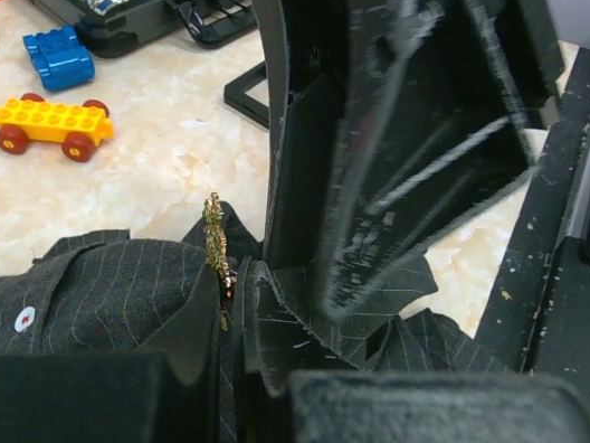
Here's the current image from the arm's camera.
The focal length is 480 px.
**the spot at pixel x=368, y=231 or the spot at pixel x=150, y=226 nearer to camera
1: the spot at pixel x=150, y=226
2: the spot at pixel x=368, y=231**
2

**depth from camera for the spot at pixel x=443, y=54
1: 13.9 centimeters
2: 9.0 centimeters
3: 21.4 centimeters
4: 5.8 centimeters**
1

**For my depth test, please say which of the spot at pixel x=187, y=74 and the spot at pixel x=262, y=363 is the farther object.
1: the spot at pixel x=187, y=74
2: the spot at pixel x=262, y=363**
1

**what depth is the spot at pixel x=173, y=53 at
1: 32.6 centimeters
2: 54.5 centimeters
3: 91.2 centimeters**
2

**Camera distance of the spot at pixel x=392, y=232?
1: 10.7 centimeters
2: 23.9 centimeters
3: 16.0 centimeters**
3

**If I drew a straight line from the spot at pixel x=368, y=231 to the spot at pixel x=173, y=53, how long would it be?
1: 46.7 centimeters
2: 30.5 centimeters**
1

**What's the length of the vector from the spot at pixel x=187, y=74 to the spot at pixel x=262, y=363?
1: 98.6 centimeters
2: 49.9 centimeters
3: 195.0 centimeters
4: 385.5 centimeters**
2

**Measure how far the spot at pixel x=150, y=226 and the spot at pixel x=443, y=54 are from each other.
1: 30.5 centimeters
2: 19.9 centimeters**
1

